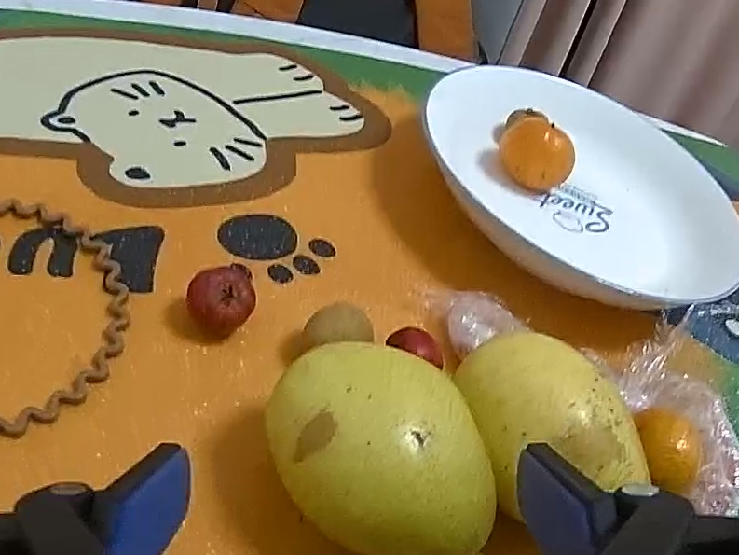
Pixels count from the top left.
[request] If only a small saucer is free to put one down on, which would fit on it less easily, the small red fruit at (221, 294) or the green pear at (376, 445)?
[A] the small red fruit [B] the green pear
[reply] [B]
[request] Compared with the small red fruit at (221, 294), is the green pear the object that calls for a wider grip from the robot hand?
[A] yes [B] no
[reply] [A]
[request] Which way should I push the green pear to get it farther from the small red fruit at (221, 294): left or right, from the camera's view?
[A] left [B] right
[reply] [B]
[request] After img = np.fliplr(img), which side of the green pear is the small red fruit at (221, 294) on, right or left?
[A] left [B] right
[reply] [B]
